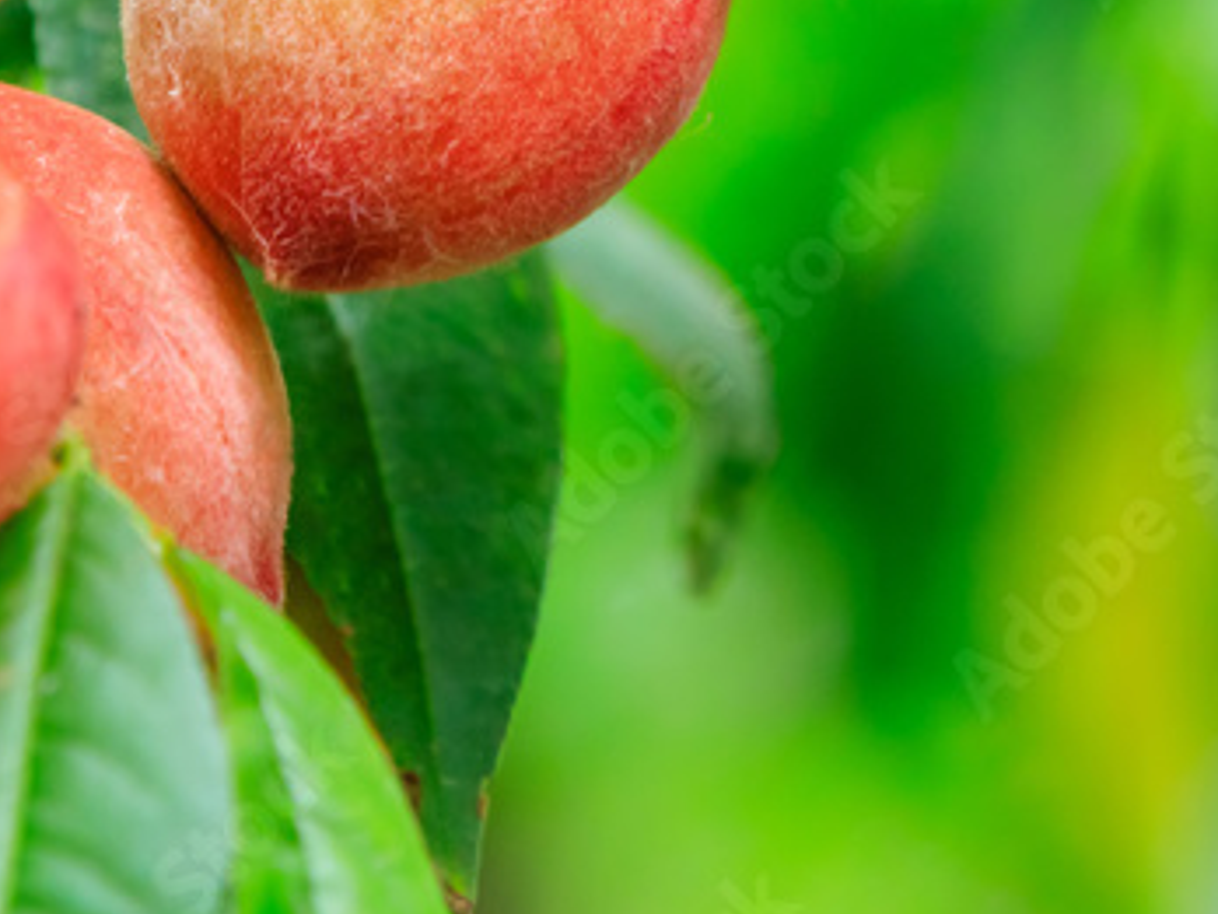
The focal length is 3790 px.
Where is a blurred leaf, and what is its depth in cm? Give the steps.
Location: (432, 509)
Endpoints: (418, 292), (460, 894)
Span in the image = sqrt((460 - 418)^2 + (894 - 292)^2) = 603 px
Actual span: about 7.0 cm
Depth = focal length * actual span / span in the image = 3790 * 7.0 / 603 = 44.0 cm
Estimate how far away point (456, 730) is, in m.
0.42
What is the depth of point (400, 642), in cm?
42.9
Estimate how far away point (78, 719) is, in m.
0.32
